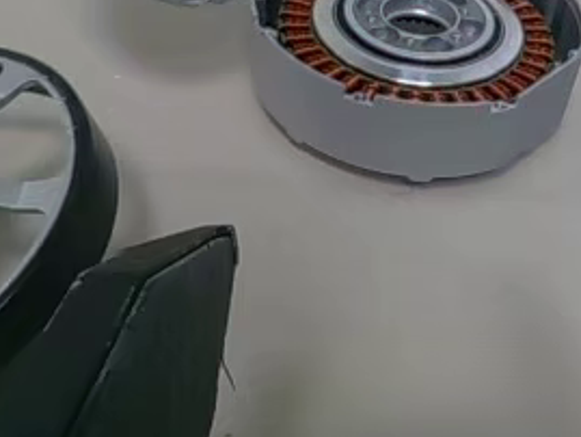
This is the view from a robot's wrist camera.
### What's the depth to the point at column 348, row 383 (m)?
0.163 m

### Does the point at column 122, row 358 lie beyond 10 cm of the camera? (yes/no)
no

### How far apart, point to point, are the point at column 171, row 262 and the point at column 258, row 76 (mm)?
123 mm

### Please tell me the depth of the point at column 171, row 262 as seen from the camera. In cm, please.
8.7 cm

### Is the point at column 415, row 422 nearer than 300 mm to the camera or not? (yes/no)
yes

